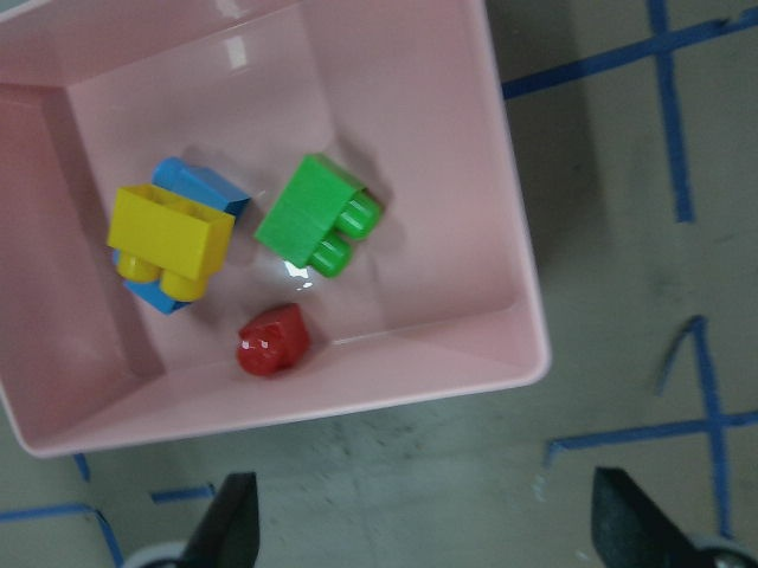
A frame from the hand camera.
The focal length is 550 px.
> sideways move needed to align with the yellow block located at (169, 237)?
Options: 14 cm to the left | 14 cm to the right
14 cm to the left
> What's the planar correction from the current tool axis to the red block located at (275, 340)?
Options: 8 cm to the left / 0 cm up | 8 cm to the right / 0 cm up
8 cm to the left / 0 cm up
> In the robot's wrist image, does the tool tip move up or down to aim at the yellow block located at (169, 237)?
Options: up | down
up
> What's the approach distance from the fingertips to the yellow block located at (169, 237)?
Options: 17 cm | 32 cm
17 cm
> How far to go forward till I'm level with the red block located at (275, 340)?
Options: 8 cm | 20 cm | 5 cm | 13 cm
20 cm
